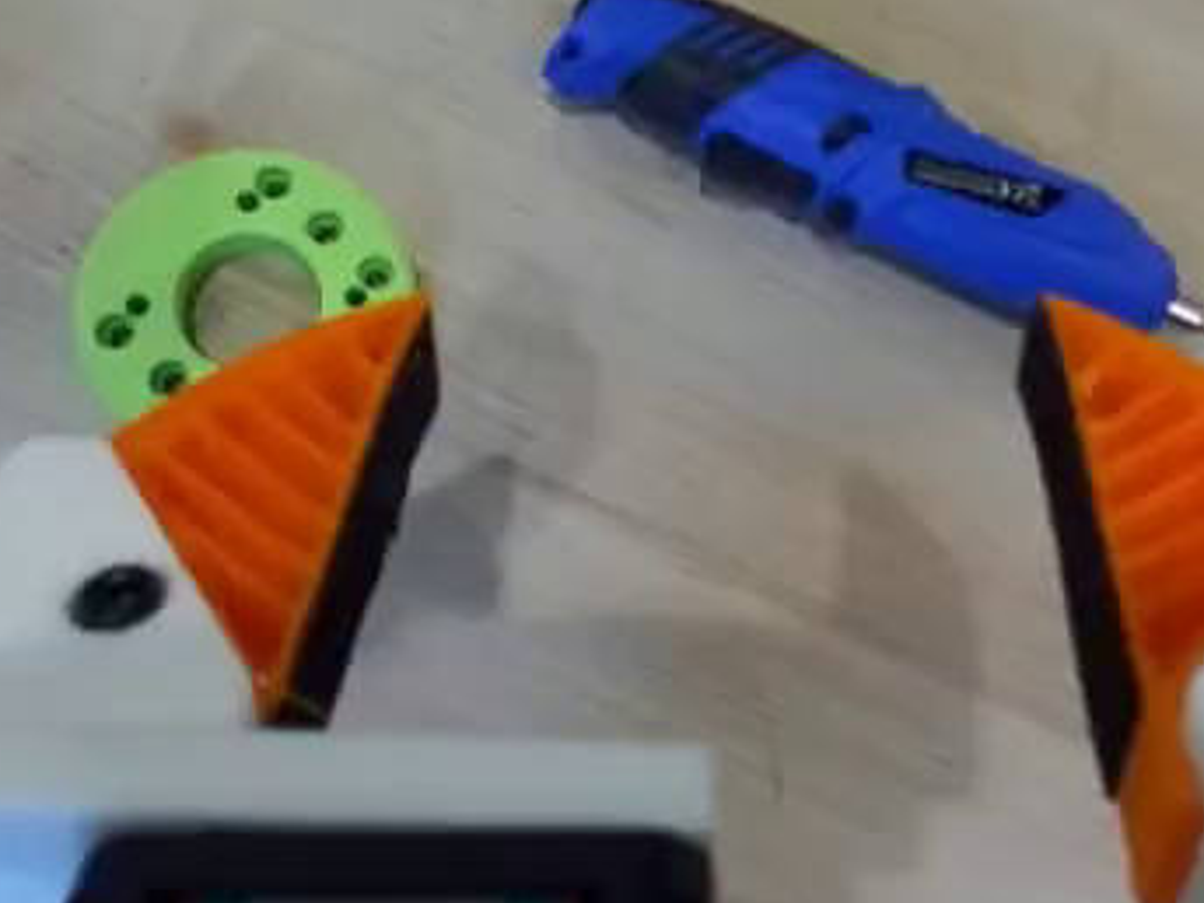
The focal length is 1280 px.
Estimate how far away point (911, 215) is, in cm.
37.6
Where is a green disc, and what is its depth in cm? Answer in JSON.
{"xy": [232, 204], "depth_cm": 35.3}
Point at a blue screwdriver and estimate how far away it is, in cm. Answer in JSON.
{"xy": [824, 141], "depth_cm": 37.4}
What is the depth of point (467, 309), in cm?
38.1
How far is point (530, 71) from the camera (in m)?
0.405
